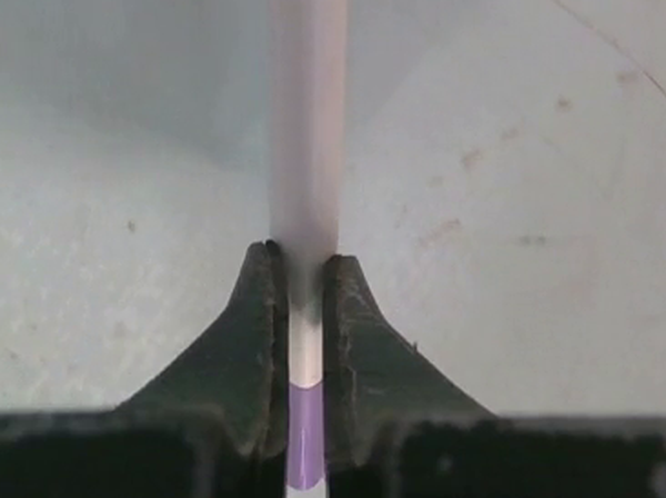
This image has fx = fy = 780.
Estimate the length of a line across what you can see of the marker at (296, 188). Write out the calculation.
Actual span ~ 1.2 cm
Endpoints: (270, 188), (339, 188)
Span in the image = 339 - 270 = 69 px
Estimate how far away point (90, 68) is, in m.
0.145
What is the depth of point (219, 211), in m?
0.167
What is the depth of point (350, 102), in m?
0.168
